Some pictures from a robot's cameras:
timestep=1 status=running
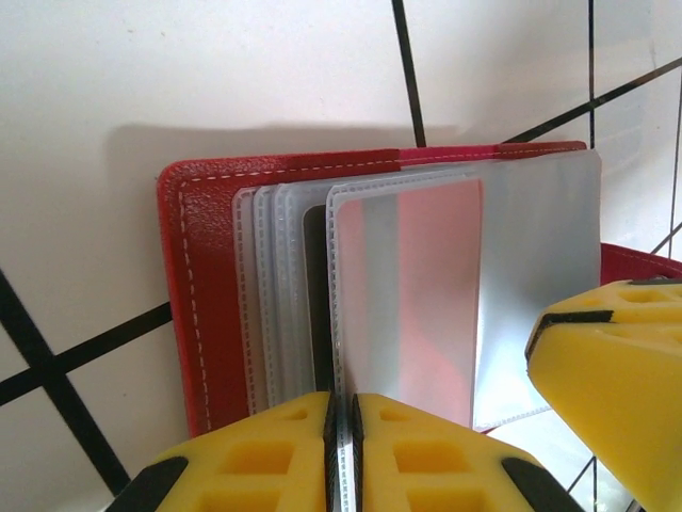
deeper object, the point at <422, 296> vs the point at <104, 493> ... The point at <422, 296>.
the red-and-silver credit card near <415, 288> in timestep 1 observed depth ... 10 cm.
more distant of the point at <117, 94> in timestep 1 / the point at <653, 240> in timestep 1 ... The point at <653, 240> in timestep 1.
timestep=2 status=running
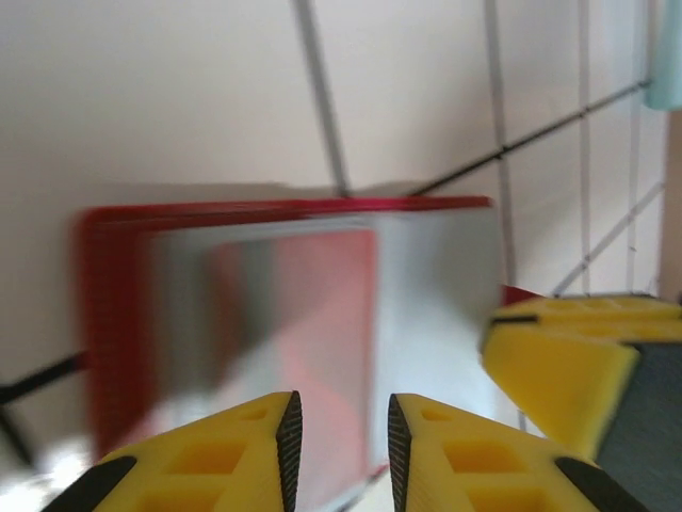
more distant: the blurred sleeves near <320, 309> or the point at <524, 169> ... The point at <524, 169>.
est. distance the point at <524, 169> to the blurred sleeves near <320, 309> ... 15 cm.
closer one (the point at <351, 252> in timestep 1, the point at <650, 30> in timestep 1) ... The point at <351, 252> in timestep 1.
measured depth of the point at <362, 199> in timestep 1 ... 9 cm.
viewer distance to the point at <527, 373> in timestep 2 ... 12 cm.
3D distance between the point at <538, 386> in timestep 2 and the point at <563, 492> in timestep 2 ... 7 cm.
